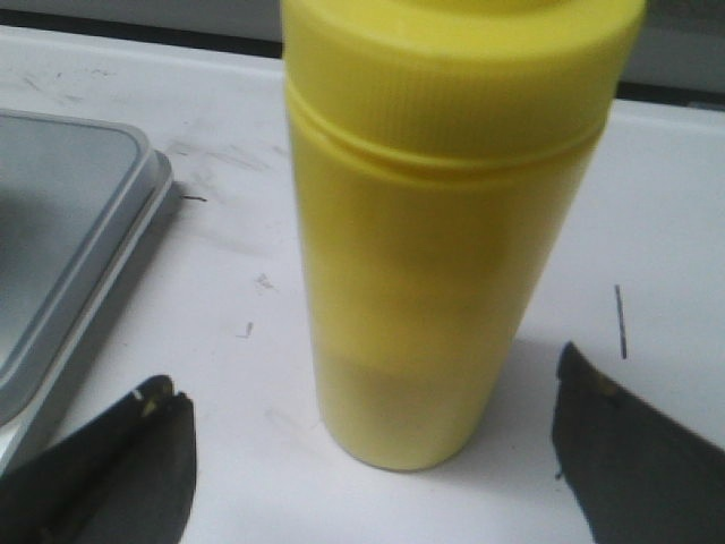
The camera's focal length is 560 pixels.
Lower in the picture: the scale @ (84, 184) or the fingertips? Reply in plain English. The fingertips are lower in the picture.
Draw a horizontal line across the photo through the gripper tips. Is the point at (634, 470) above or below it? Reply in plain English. The point at (634, 470) appears below the gripper tips in the photo.
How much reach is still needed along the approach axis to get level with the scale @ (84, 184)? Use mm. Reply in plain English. Along where the gripper points, the separation between its tips and the scale @ (84, 184) is 136 mm.
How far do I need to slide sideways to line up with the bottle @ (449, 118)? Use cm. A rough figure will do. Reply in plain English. The horizontal offset in the image from the tool tip to the bottle @ (449, 118) is 1 cm right.
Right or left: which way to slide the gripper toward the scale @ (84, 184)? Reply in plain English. Measured against the claw, the scale @ (84, 184) lies left.
